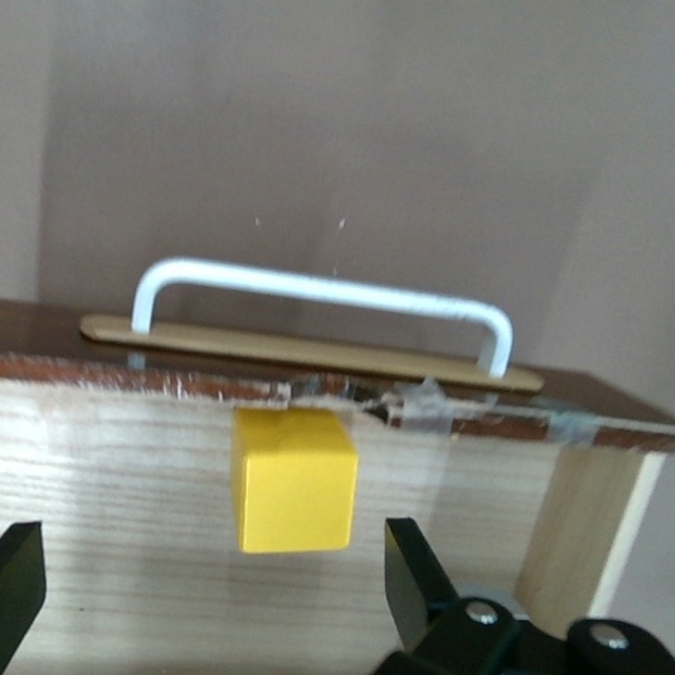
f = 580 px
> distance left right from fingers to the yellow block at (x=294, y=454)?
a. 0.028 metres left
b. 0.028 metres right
b. 0.028 metres right
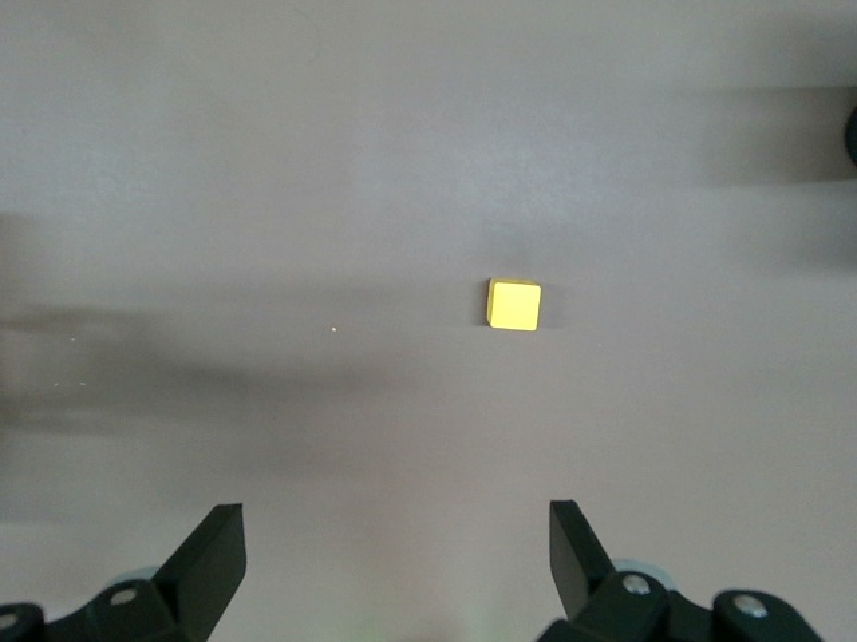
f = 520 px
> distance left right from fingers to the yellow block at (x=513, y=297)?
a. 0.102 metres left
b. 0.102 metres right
b. 0.102 metres right
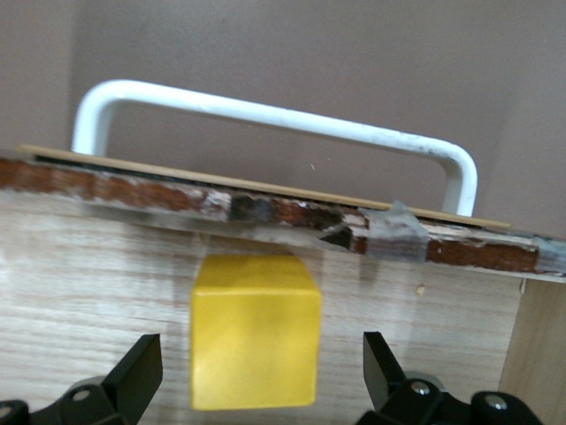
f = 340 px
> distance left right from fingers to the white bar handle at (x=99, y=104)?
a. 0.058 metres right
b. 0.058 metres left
b. 0.058 metres left
